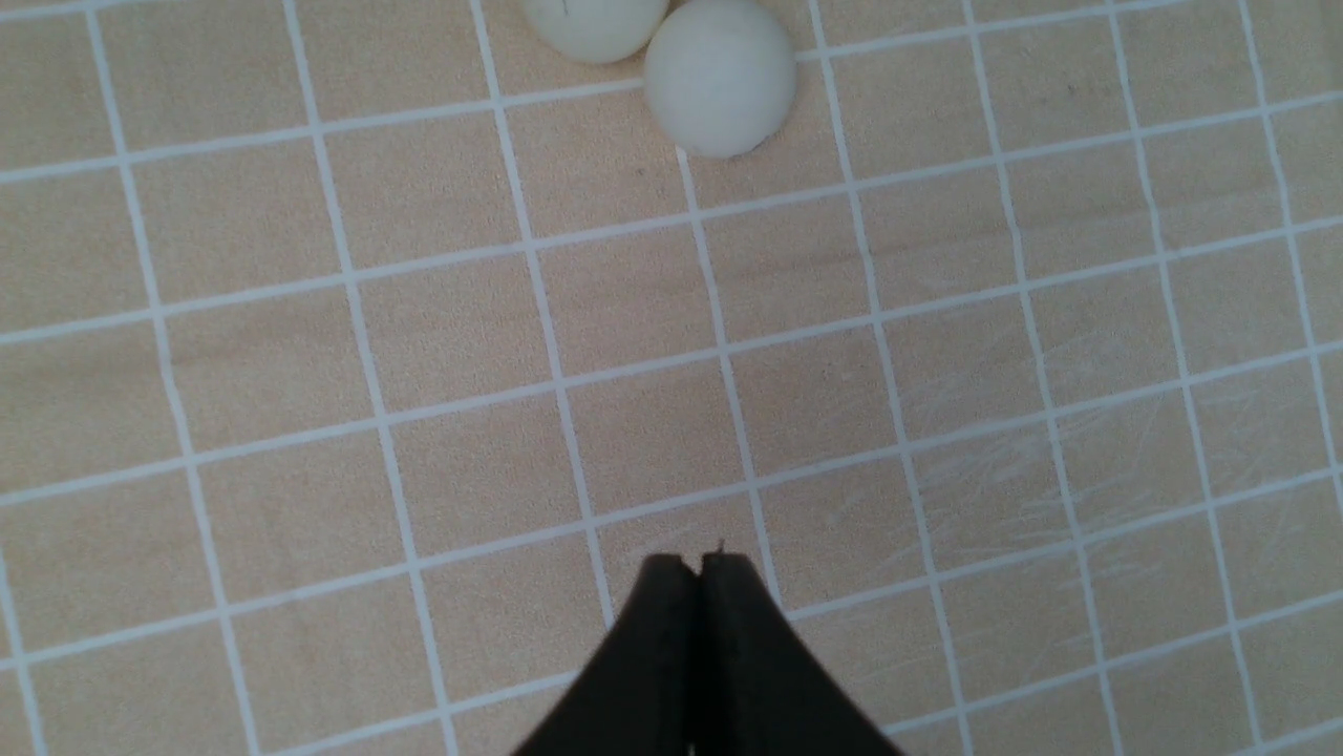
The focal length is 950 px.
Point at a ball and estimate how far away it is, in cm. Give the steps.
Pixel: (720, 66)
Edges: (644, 79), (795, 79)
Apparent span = 795 - 644 = 151 px
True span ≈ 3.8 cm
Depth = focal length × true span / apparent span = 950 × 3.8 / 151 = 23.9 cm
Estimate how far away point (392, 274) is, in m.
0.251
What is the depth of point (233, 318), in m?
0.243
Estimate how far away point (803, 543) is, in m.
0.271
